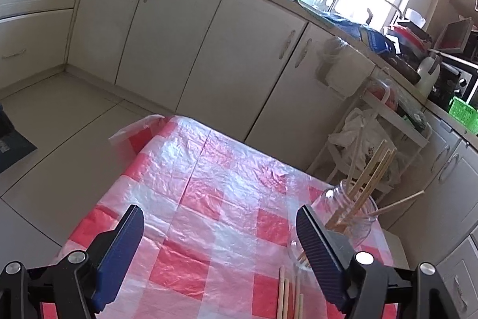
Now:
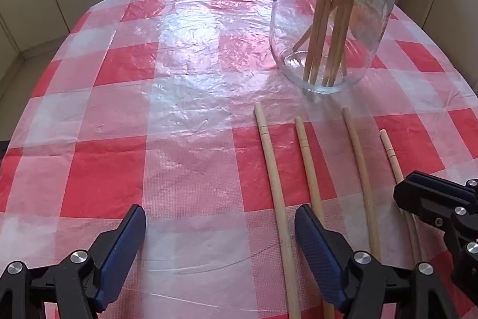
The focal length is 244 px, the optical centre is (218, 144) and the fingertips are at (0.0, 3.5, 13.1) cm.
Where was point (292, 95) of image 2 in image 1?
[288, 265]
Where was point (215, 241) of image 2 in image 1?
out of view
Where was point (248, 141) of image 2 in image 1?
[259, 282]
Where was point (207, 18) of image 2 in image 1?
[254, 187]
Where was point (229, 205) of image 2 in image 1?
[245, 309]
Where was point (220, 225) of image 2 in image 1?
[239, 316]
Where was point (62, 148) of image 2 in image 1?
[153, 236]
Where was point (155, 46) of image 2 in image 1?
[221, 195]
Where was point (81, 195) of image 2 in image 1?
[165, 274]
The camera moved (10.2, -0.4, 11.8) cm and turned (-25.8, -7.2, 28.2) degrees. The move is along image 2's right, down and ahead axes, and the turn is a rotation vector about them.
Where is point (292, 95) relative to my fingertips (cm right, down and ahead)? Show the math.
In image 1: (288, 265)
Lens distortion: too large to triangulate
Depth by eye ≈ 17.3 cm
Right of the camera ≈ 5.5 cm
Down from the camera ≈ -3.7 cm
From the fingertips = (right, down, depth) − fingertips = (5.5, -3.7, 17.3) − (0.0, 3.5, 13.1) = (5.5, -7.2, 4.2) cm
Would the fingertips close on that exact spot? no
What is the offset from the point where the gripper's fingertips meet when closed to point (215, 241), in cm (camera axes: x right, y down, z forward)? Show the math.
In image 1: out of view, so can't triangulate
Depth by eye ≈ 11.7 cm
Right of the camera ≈ -0.1 cm
Down from the camera ≈ 4.9 cm
From the fingertips = (right, down, depth) − fingertips = (-0.1, 4.9, 11.7) − (0.0, 3.5, 13.1) = (-0.1, 1.4, -1.4) cm
Would the fingertips close on that exact spot? maybe
